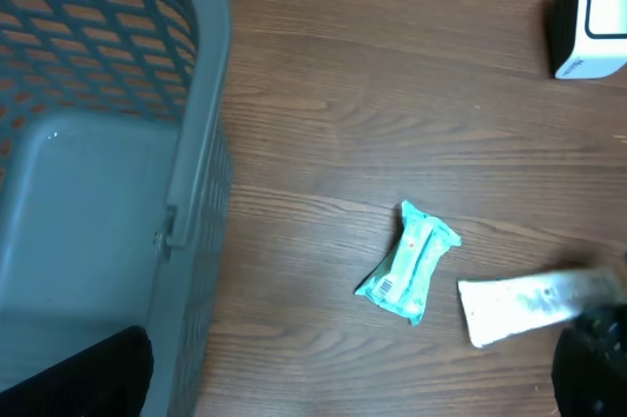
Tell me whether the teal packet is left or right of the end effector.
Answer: My answer: right.
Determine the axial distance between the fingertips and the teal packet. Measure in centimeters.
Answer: It's 29 centimetres.
